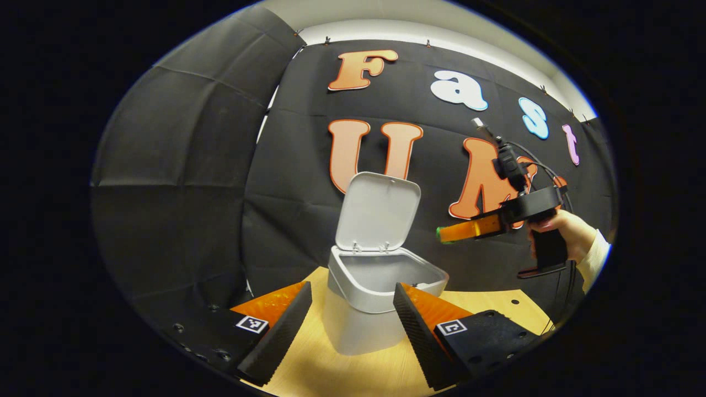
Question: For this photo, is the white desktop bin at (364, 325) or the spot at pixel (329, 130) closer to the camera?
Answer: the white desktop bin at (364, 325)

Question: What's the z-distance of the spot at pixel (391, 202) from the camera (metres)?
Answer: approx. 0.418 m

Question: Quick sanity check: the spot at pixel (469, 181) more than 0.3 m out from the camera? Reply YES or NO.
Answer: YES

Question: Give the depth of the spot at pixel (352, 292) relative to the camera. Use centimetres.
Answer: approx. 24.7 cm

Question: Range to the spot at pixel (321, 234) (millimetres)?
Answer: approx. 688 mm

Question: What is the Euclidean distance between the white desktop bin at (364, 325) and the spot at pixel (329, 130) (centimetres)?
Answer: approx. 68.7 cm

